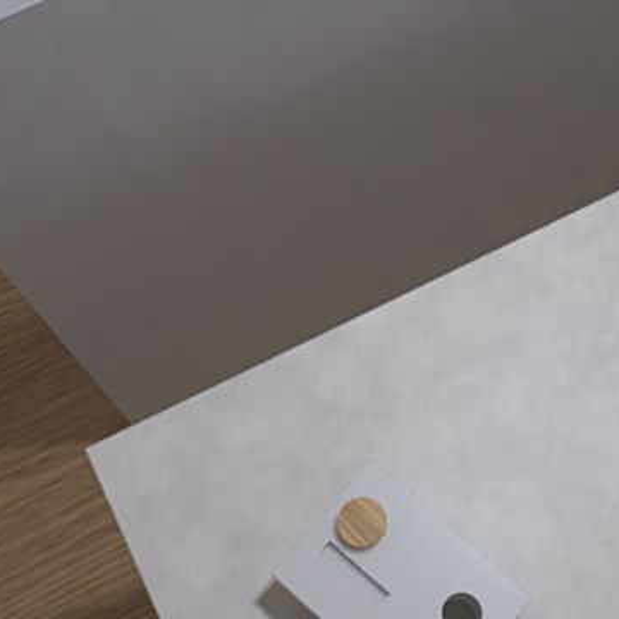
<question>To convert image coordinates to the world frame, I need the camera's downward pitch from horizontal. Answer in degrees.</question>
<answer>71</answer>
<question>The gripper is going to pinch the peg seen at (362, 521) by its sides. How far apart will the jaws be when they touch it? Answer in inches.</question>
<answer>1.8</answer>
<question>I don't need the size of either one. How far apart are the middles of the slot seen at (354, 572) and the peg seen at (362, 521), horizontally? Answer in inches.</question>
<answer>1.8</answer>
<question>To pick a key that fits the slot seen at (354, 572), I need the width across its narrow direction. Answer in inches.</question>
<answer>0.6</answer>
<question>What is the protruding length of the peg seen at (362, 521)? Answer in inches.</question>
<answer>0.6</answer>
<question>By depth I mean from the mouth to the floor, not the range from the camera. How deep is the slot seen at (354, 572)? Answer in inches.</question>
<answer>0.4</answer>
